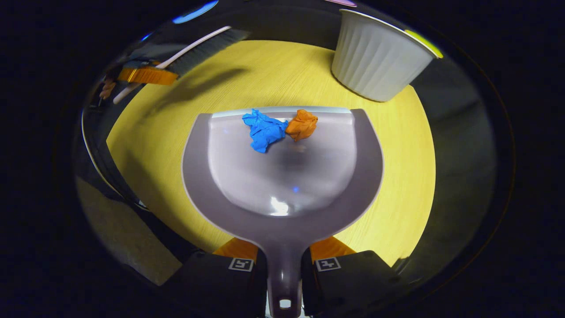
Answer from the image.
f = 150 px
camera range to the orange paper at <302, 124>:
0.158 meters.
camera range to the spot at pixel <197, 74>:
0.283 meters.
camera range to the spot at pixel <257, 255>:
0.080 meters.
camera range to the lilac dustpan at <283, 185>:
0.158 meters.
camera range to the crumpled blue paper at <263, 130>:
0.162 meters.
